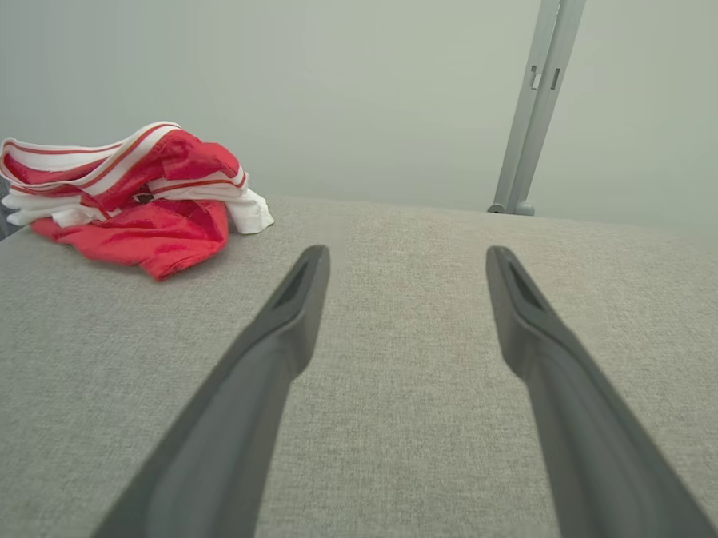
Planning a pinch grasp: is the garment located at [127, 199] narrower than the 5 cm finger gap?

no

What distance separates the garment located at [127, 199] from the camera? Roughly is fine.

31 cm

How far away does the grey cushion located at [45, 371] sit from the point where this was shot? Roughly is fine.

21 cm

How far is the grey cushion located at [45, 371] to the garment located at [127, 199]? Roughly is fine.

14 cm

